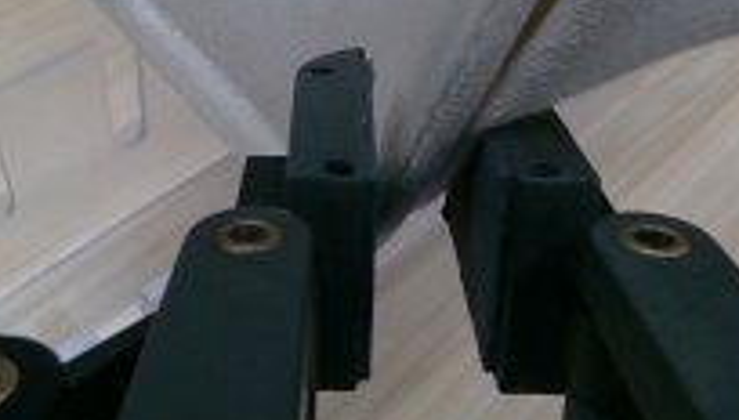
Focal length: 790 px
1. In this picture, how far from the camera is the spot at pixel [269, 334], in centimetres? A rough figure will do. Leave out the unit.
6
2. Between the spot at pixel [269, 334] and the spot at pixel [610, 16], how far is it, in centimetres? A rough figure will do. Leave out the unit.
5
3. Could you figure out which of the spot at pixel [295, 295] and the spot at pixel [27, 309] is farther away?
spot at pixel [27, 309]
4. Is the distance from the camera to the spot at pixel [737, 52] greater than the distance to the spot at pixel [432, 371]?
Yep.
5. how far is it the spot at pixel [295, 295] to the spot at pixel [483, 52]
Report lengths in centimetres. A rough figure will do. Leave out the unit.
3
6. Tell me the distance between the camera and the spot at pixel [610, 16]. Report lengths in centimetres. A rough figure will do. Leave out the unit.
8
